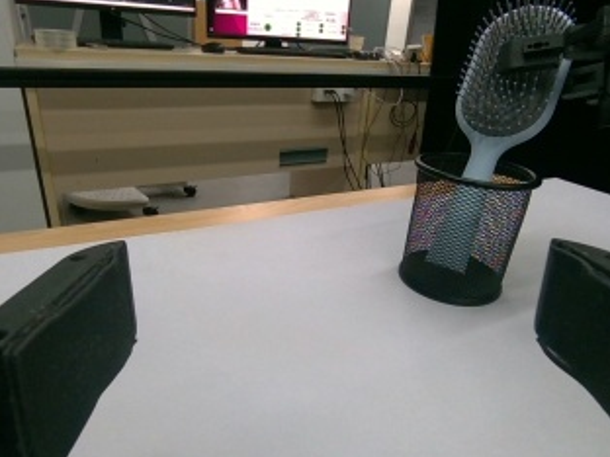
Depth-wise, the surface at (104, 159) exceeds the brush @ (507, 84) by 98.7 cm.
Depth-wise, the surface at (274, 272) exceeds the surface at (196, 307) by 5.5 cm.
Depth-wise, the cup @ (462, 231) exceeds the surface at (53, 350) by 24.4 cm.
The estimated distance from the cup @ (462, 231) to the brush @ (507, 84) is 12.2 cm.
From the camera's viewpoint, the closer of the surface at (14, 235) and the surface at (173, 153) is the surface at (14, 235).
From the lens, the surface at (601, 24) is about 27.4 cm away.
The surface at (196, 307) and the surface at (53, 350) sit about 24.1 cm from each other.
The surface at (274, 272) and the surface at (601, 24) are 28.1 cm apart.
